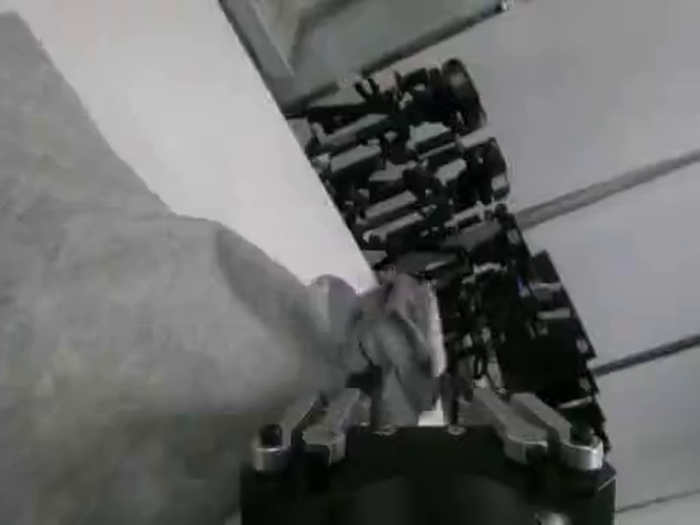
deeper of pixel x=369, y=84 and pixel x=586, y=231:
Pixel x=586, y=231.
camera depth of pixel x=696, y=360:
2.49 m.
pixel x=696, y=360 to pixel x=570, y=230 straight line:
1.32 m.
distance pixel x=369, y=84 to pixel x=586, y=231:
1.28 m.
